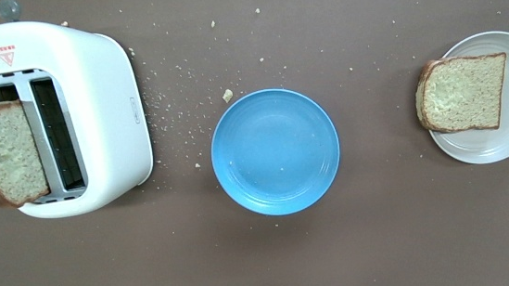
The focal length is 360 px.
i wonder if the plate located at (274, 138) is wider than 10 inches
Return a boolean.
False
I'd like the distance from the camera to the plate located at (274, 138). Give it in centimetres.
57 centimetres.
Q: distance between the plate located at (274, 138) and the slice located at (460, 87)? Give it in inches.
11 inches.
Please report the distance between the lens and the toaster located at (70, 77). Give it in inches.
15 inches.
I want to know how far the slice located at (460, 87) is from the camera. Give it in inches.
21 inches.
